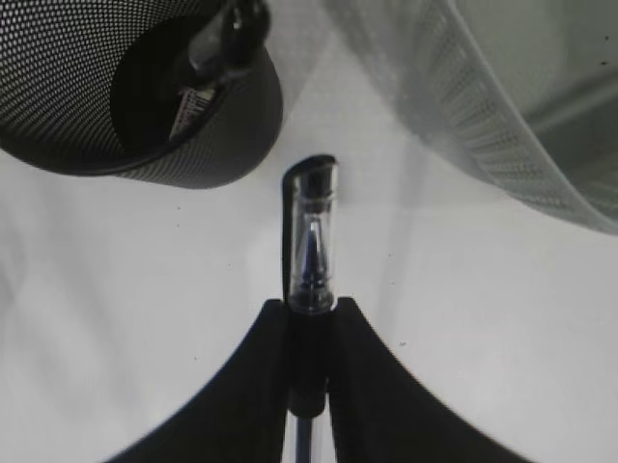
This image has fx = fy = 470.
Question: If you measured from the camera, would the spot at pixel (251, 136) or the pen at (311, 241) be closer?
Answer: the pen at (311, 241)

Question: If you measured from the camera, would the spot at pixel (115, 293) or the spot at pixel (342, 308) be closer?
Answer: the spot at pixel (342, 308)

Question: If you measured from the camera, would the spot at pixel (301, 401) or the spot at pixel (408, 326) be closer?
Answer: the spot at pixel (301, 401)

Question: Say the depth of the spot at pixel (303, 115).
Answer: 22.0 centimeters

Question: what is distance of the spot at pixel (401, 306) to the camera
Answer: 22.0 centimeters

Question: how far is the spot at pixel (301, 401) from the pen at (311, 241) in real life
Answer: 4.1 centimeters

Question: Compute the norm of the vector from the spot at pixel (303, 115) to the spot at pixel (115, 293).
Answer: 12.3 centimeters

